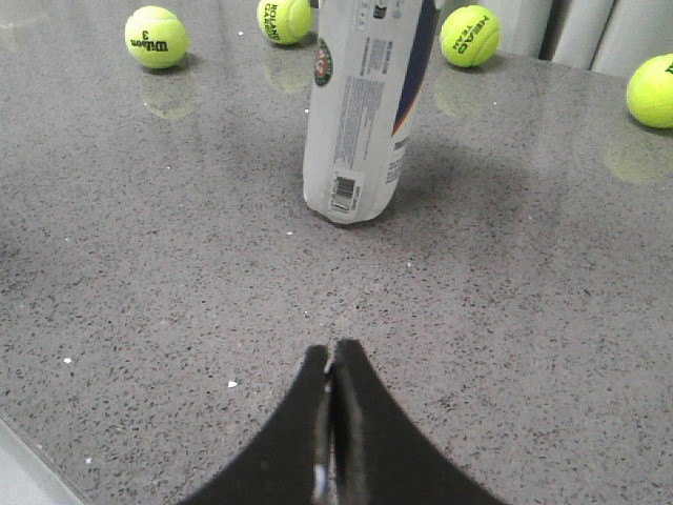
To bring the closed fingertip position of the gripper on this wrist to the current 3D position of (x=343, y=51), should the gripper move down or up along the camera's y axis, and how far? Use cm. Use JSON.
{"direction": "up", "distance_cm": 14.0}

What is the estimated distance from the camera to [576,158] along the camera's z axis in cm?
46.6

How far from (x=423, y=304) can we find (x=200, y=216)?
0.617ft

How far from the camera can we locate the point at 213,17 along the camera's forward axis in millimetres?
739

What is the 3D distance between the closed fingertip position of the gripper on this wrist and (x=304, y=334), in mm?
207

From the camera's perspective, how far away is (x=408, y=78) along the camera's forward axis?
12.07 inches

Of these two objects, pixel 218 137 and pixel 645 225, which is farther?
pixel 218 137

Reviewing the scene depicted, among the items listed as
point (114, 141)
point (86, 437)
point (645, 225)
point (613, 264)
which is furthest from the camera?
point (114, 141)

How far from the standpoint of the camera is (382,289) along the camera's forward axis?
34.7 cm

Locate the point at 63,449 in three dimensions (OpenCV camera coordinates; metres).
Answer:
(-0.138, 0.107, 0.268)

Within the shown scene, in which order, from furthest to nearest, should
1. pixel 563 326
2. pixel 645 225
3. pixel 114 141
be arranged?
pixel 114 141 > pixel 645 225 > pixel 563 326

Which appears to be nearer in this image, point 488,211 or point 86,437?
point 86,437

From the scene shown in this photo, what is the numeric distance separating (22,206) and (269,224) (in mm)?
201

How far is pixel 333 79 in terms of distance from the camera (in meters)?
0.311

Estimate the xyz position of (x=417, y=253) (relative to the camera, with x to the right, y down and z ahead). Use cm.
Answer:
(6.1, 0.9, 37.4)

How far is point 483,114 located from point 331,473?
1.495 ft

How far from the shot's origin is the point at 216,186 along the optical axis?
437 millimetres

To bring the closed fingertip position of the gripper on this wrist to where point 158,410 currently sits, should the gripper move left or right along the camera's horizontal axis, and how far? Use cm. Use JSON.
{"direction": "left", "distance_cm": 9.8}

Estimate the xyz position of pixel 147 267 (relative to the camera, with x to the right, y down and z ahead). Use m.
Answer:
(-0.130, 0.019, 0.365)

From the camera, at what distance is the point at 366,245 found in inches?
14.96

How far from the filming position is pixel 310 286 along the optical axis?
350 millimetres

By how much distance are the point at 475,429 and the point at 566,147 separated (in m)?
0.310

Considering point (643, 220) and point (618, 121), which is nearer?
point (643, 220)

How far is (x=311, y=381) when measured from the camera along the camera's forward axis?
93 millimetres

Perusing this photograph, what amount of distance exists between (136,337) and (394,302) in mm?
164

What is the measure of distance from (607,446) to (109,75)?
23.45 inches

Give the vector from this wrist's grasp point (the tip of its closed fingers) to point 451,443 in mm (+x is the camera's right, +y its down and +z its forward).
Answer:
(58, 72, 152)
